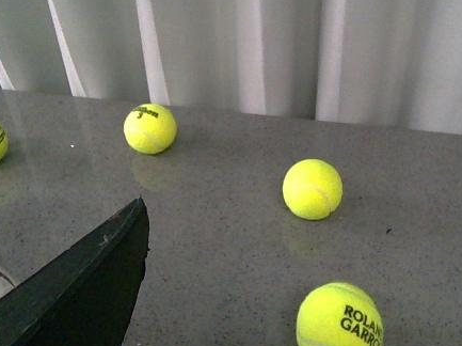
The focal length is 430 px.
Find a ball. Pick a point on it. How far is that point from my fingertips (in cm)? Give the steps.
Where the fingertips would meet: at (317, 214), depth ≈ 10.0 cm
Ball: at (338, 325), depth ≈ 30.0 cm
Forward = object depth − fingertip depth = 30.0 − 10.0 = 20.0 cm
Right of the fingertips ≈ 3.1 cm
Down from the fingertips ≈ 12.4 cm
Straight-line distance = √(forward² + right² + down²) = √(20.0² + 3.1² + 12.4²) = 23.7 cm
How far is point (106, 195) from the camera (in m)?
0.51
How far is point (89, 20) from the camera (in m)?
0.66
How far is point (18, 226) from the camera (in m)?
0.47
